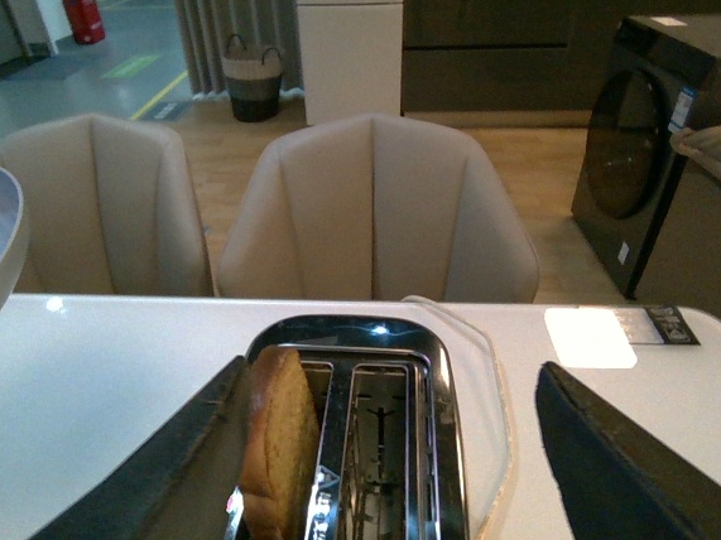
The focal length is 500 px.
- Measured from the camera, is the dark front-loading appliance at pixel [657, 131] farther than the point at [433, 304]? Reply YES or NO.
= YES
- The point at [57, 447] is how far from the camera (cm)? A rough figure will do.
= 52
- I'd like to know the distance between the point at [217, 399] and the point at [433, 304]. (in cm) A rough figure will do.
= 62
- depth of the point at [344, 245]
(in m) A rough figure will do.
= 0.87
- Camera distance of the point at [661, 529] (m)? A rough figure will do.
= 0.06
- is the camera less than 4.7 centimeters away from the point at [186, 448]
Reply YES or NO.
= NO
